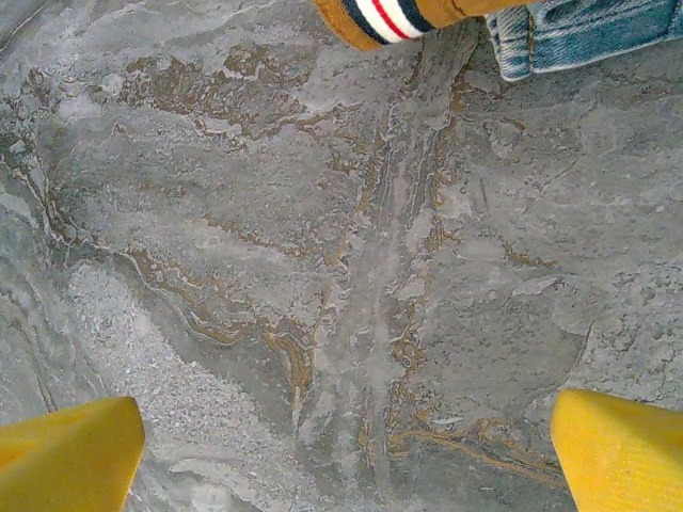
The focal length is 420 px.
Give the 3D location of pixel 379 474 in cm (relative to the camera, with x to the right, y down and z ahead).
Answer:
(1.4, 8.6, 16.3)

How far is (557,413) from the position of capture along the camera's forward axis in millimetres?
93

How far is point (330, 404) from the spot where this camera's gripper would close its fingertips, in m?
0.084

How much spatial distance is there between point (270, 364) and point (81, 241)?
0.144 metres

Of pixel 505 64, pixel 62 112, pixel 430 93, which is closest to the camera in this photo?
pixel 505 64

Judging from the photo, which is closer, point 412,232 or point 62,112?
point 412,232

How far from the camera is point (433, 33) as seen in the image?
158 mm

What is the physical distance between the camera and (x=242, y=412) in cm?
19.1

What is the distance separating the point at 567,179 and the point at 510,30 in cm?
5.1

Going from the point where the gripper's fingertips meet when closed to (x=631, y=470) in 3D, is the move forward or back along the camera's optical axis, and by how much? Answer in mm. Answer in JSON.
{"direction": "back", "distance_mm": 23}

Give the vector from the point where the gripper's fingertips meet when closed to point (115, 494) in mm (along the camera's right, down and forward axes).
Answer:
(-48, 13, -9)

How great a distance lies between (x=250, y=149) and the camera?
7.57 inches

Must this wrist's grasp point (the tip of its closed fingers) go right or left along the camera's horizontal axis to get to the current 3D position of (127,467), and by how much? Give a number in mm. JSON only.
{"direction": "left", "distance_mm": 47}

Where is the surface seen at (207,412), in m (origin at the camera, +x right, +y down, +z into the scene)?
(-0.065, 0.075, 0.199)

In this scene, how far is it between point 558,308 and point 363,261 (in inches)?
2.84

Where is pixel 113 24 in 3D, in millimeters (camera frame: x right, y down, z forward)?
(-129, -131, 233)

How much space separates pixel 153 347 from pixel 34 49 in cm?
20.9

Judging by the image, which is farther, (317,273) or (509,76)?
(317,273)

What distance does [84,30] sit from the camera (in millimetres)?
243

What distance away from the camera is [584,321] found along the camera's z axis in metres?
0.136

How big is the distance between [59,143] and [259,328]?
0.590ft

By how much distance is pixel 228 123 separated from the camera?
0.198m

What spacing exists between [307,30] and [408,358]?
0.477 feet

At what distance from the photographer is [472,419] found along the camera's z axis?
0.149 m

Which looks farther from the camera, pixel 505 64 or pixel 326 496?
pixel 326 496

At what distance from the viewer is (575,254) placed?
0.450 ft

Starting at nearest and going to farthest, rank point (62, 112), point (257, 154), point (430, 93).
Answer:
point (430, 93) → point (257, 154) → point (62, 112)
